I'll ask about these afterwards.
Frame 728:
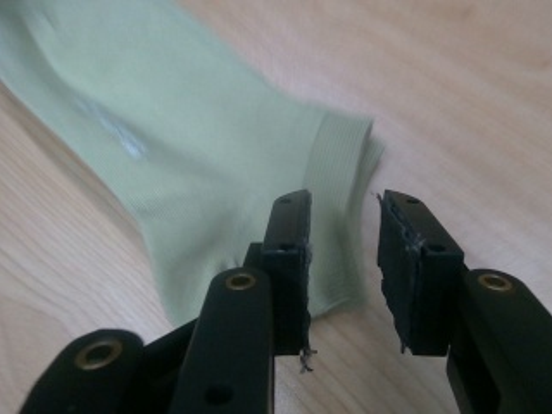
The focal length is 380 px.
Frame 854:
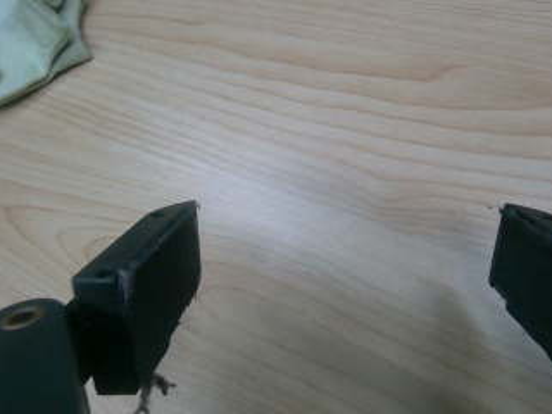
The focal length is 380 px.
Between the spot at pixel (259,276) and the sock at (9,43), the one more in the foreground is the spot at pixel (259,276).
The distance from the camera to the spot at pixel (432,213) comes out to 12.8 cm.
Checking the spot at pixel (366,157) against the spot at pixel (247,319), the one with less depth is the spot at pixel (247,319).
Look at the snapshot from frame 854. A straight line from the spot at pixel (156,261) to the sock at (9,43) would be 20.3 cm long.
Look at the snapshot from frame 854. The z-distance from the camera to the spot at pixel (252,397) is 11.0 cm.
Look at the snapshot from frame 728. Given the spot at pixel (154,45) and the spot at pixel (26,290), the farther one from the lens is the spot at pixel (154,45).
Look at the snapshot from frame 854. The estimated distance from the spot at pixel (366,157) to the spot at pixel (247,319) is 7.5 cm.
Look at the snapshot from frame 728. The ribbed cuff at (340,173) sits 14.2 cm from the camera.
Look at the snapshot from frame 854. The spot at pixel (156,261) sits 7.5 cm from the camera.
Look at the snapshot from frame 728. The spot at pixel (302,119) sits 16.0 cm from the camera.
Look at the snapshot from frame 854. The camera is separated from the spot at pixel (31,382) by 5.2 cm.
